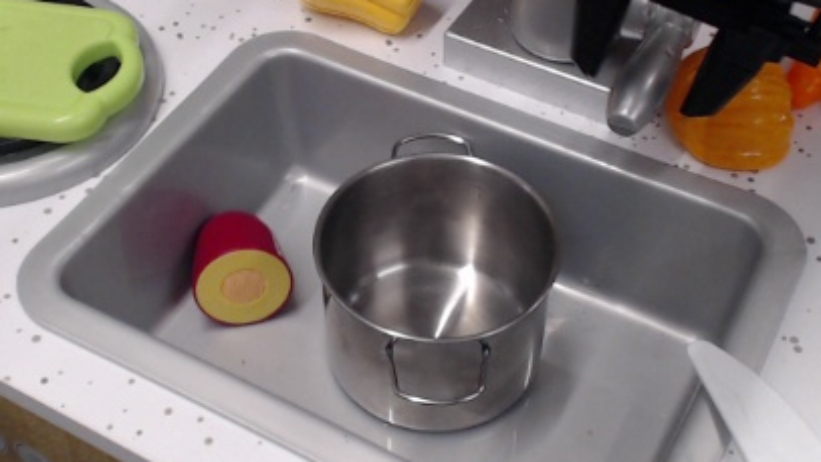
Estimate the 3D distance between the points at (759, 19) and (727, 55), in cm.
1.7
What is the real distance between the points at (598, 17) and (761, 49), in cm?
5.7
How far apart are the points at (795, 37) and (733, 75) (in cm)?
2.5
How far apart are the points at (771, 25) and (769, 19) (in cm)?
0.3
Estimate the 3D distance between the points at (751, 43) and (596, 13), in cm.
5.5
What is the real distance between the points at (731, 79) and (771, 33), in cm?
2.5
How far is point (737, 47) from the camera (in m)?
0.424
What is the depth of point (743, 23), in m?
0.421
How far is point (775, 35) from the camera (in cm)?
41.6
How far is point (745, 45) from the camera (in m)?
0.423
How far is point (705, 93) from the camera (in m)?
0.445
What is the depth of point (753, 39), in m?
0.420
